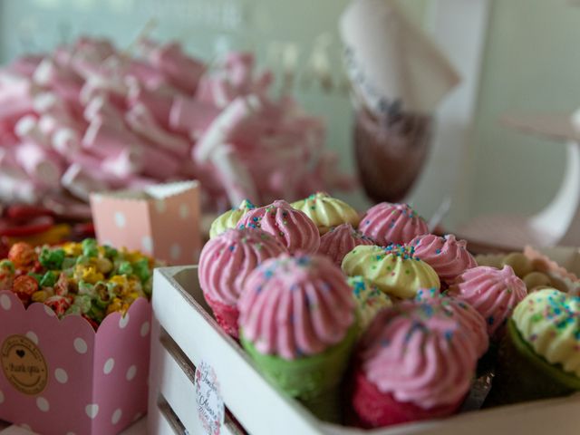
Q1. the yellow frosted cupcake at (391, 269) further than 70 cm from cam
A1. No

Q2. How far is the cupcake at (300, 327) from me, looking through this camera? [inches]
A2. About 17.4 in

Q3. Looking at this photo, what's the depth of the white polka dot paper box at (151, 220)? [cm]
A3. About 76.9 cm

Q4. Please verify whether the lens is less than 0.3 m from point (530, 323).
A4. No

